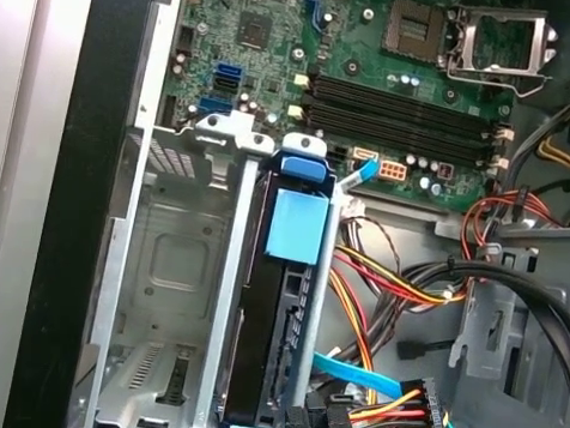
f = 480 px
**need distance the drive cage located at x=165, y=299 to the motherboard located at x=387, y=82
(in metres) Answer in a sentence.**
The vector from the drive cage located at x=165, y=299 to the motherboard located at x=387, y=82 has a length of 0.215 m.

**Is it the case that the drive cage located at x=165, y=299 is closer to the camera than the blue bracket located at x=303, y=224?**
Nope

**i need the depth for the motherboard located at x=387, y=82
(in metres) Answer in a sentence.**
From the lens, the motherboard located at x=387, y=82 is about 0.337 m away.

**what is distance of the disk located at x=266, y=323 to the camera
(in metres) Answer in a sentence.**
The disk located at x=266, y=323 is at a depth of 0.182 m.

**Which has the larger depth value, pixel x=329, y=126 or pixel x=255, y=351? Answer in a sentence.**
Of pixel x=329, y=126 and pixel x=255, y=351, the one sitting further away is pixel x=329, y=126.

